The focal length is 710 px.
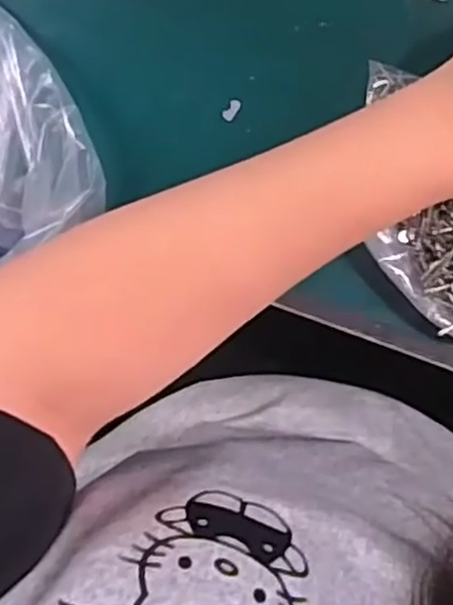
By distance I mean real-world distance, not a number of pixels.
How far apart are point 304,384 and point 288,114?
19.2 centimetres

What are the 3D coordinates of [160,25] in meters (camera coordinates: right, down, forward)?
(-0.033, -0.138, 0.343)

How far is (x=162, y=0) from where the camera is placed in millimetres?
342

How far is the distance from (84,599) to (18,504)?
41 mm

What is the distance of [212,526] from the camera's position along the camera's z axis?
0.914 feet

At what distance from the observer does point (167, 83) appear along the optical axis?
34.4 centimetres

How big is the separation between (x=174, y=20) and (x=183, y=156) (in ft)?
0.226

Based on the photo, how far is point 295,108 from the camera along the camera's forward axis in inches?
13.45

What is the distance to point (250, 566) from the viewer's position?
266 millimetres

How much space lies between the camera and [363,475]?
15.39 inches

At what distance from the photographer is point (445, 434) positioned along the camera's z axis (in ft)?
1.553

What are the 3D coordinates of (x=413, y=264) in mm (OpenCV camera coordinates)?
(87, -18, 326)

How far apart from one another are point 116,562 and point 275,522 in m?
0.067

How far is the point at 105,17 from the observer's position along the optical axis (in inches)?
13.49

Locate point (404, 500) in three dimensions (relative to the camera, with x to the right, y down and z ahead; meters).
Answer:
(0.092, 0.099, 0.380)

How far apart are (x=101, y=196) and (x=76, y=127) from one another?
0.034m

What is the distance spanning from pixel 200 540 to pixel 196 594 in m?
0.021

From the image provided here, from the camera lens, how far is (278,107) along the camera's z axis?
34.3cm
